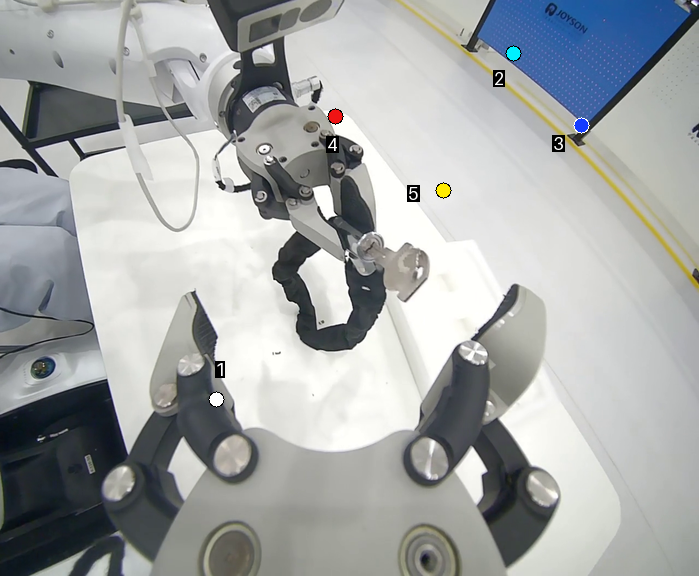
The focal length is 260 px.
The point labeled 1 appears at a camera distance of 8 cm.
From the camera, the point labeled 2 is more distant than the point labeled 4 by 186 cm.
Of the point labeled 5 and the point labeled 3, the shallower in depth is the point labeled 5.
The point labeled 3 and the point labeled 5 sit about 215 cm from each other.
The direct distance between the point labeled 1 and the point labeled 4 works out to 71 cm.
